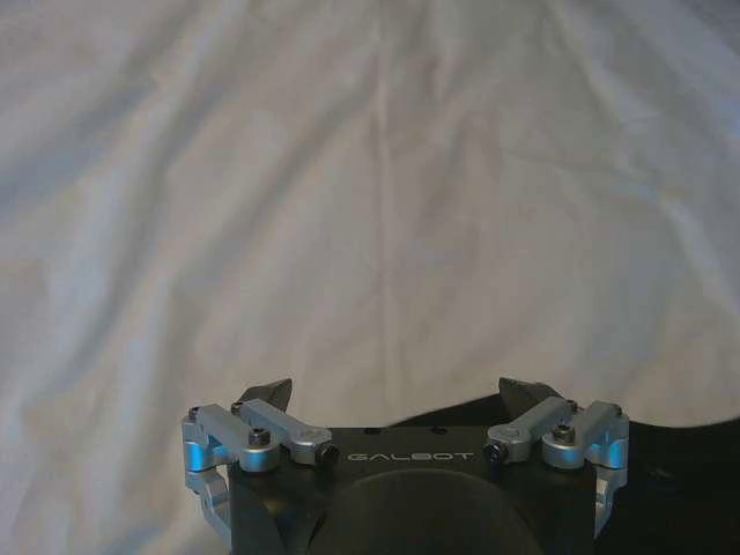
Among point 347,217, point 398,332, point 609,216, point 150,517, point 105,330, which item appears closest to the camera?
point 150,517

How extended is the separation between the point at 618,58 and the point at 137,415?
886 mm

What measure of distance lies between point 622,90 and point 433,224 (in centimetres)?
51.2

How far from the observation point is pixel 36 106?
1.108ft

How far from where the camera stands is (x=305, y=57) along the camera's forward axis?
488mm

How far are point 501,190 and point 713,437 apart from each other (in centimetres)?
27.9

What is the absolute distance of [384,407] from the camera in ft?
0.943

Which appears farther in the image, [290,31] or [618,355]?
[290,31]

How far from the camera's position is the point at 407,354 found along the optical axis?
1.031 feet

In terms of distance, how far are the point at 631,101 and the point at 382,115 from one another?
0.444 m

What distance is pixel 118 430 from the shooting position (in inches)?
9.15

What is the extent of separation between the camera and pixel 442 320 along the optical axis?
339 mm

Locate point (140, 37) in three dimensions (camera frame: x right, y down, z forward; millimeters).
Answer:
(-217, -231, 425)

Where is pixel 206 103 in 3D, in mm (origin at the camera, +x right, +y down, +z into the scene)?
(-145, -158, 398)

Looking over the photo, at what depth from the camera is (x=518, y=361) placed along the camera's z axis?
1.113 ft

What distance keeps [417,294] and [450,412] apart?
9.2 centimetres

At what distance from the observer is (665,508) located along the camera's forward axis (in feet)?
0.999

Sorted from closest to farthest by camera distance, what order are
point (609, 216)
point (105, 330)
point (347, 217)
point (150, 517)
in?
point (150, 517), point (105, 330), point (347, 217), point (609, 216)

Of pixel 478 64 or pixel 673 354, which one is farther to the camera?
pixel 478 64

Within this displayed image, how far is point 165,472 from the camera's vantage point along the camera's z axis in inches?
8.98

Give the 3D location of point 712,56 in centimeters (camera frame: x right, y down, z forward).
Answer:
(62.2, -41.4, 82.8)

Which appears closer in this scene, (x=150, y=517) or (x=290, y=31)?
(x=150, y=517)

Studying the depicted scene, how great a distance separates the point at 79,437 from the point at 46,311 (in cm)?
8.1
